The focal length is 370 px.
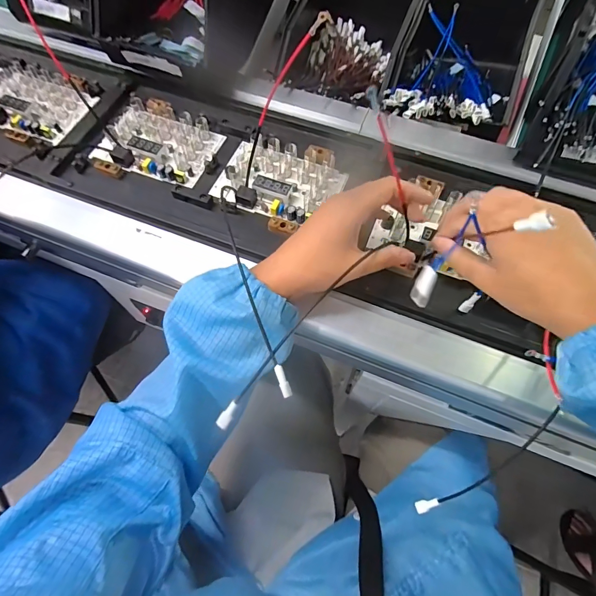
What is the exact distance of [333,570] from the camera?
0.371 metres

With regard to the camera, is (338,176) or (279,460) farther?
(279,460)

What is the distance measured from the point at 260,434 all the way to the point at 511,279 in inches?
17.03

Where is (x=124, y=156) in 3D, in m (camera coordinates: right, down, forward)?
(-0.196, -0.160, 0.424)

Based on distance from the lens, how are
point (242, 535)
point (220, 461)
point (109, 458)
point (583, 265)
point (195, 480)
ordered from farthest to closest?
point (220, 461) → point (242, 535) → point (195, 480) → point (109, 458) → point (583, 265)

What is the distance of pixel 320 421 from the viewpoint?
585 millimetres

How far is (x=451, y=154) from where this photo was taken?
0.424 m

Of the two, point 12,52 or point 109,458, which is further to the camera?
point 12,52

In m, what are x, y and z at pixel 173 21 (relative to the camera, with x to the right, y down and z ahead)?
(-0.173, -0.385, 0.522)

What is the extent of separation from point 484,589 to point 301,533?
19.7 cm

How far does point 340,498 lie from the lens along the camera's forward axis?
53.1cm

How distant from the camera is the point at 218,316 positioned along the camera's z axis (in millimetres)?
288

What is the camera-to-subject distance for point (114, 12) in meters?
0.477

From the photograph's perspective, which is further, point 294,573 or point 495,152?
point 495,152

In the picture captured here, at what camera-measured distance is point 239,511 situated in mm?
437

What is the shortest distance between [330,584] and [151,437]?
0.235m

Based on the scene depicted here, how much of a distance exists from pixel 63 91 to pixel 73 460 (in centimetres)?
45.4

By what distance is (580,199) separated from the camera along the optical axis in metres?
0.414

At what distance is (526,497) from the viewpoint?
90.0 cm

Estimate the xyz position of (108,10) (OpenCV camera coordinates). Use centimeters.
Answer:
(-23.1, -35.0, 45.5)

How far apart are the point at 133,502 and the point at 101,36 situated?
0.512 meters

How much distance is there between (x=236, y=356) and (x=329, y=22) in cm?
58.6

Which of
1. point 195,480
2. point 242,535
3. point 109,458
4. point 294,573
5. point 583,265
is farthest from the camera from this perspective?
point 242,535
